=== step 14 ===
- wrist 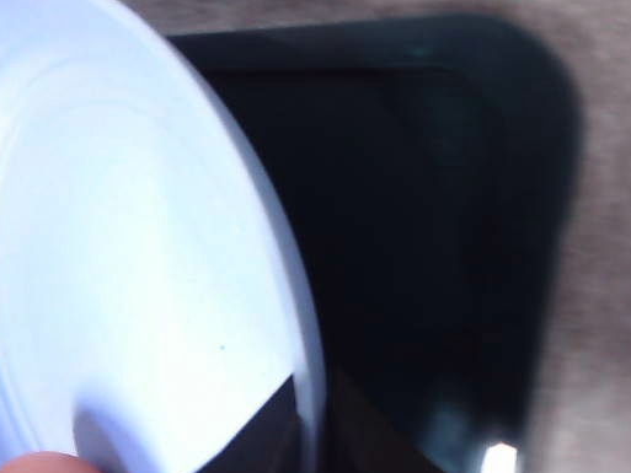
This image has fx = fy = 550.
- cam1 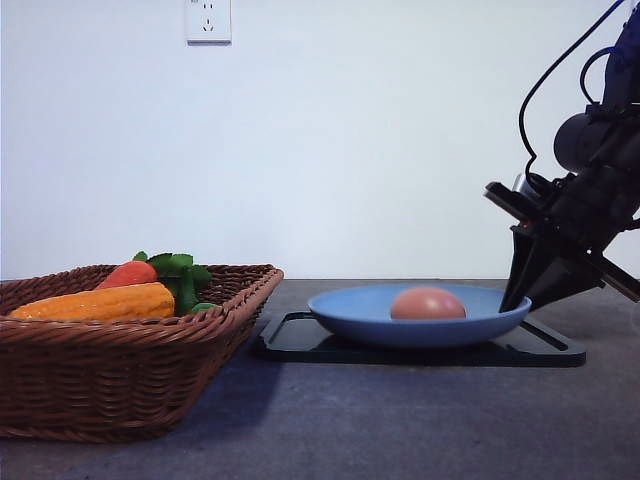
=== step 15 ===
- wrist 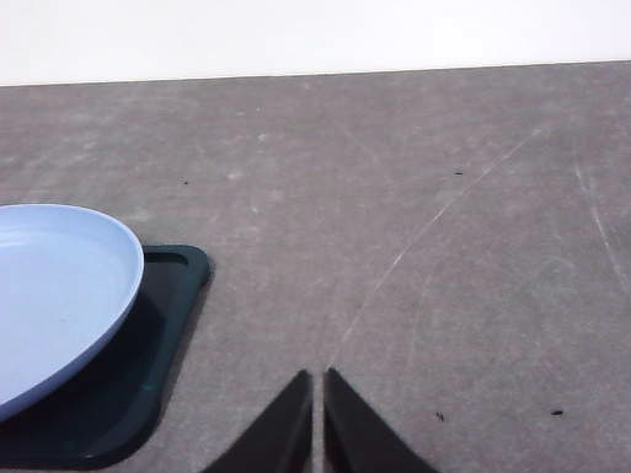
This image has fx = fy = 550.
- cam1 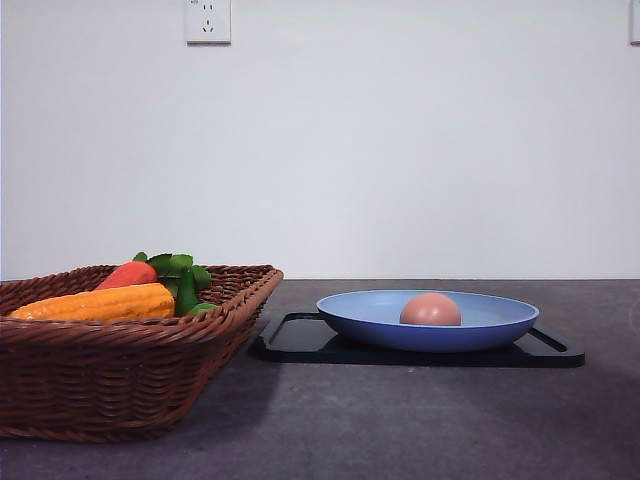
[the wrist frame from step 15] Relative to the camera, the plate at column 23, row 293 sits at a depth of three hundred twenty-nine millimetres.
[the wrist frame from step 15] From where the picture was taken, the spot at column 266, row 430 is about ninety-two millimetres away.
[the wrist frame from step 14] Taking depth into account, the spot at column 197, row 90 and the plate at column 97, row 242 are eighty-nine millimetres apart.
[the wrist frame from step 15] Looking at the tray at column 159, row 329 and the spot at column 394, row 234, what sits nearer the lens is the tray at column 159, row 329.
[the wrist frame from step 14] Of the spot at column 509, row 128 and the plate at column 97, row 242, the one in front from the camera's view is the spot at column 509, row 128.
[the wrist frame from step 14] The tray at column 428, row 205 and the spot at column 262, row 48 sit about fifty-seven millimetres from each other.
